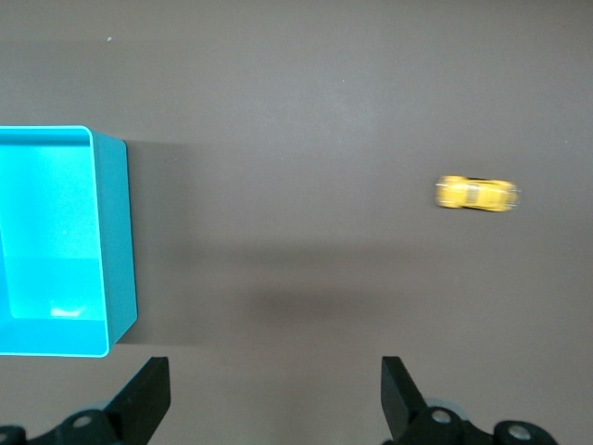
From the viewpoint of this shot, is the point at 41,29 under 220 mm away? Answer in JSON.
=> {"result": false}
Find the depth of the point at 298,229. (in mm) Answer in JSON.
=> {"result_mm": 566}
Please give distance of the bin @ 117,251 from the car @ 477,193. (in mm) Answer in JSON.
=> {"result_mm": 539}
